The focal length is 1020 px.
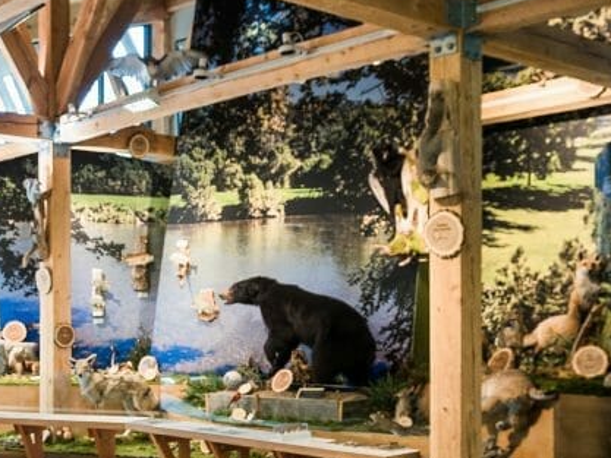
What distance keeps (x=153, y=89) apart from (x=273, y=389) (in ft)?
8.79

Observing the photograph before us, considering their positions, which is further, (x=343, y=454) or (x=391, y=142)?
(x=391, y=142)

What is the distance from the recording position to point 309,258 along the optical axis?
866 cm

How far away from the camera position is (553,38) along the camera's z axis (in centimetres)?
609

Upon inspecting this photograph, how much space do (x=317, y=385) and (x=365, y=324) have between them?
0.65m

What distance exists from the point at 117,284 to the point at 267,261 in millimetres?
3181

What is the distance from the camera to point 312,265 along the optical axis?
8.63m

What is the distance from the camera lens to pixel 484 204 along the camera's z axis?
7.86 m

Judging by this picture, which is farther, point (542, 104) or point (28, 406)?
point (28, 406)

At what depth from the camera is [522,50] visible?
5808mm

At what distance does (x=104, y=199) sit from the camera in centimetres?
1164

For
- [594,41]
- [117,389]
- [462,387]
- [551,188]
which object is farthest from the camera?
[117,389]

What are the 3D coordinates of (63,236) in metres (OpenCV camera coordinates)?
(-2.21, 0.07, 9.25)

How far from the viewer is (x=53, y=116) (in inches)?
367

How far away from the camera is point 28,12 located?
267 inches

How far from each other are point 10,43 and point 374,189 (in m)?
3.52

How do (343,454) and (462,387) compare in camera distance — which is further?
(343,454)

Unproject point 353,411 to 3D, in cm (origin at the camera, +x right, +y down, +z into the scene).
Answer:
(37, 142, 796)

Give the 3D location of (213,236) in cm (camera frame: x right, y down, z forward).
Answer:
(-85, 7, 937)

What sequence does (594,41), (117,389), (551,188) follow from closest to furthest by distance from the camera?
(594,41), (551,188), (117,389)

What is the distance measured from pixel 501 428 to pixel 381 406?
127cm

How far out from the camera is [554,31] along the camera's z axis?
6.12 metres

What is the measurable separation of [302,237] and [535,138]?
84.8 inches
